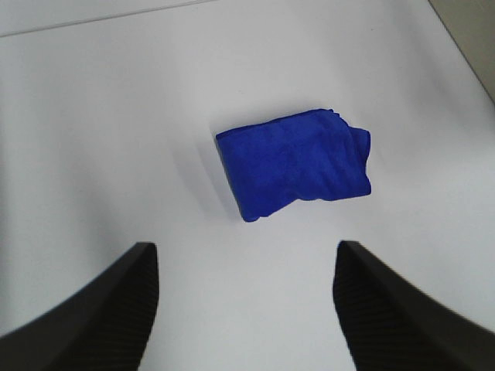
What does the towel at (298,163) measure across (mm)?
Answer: 100
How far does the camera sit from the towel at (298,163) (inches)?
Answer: 17
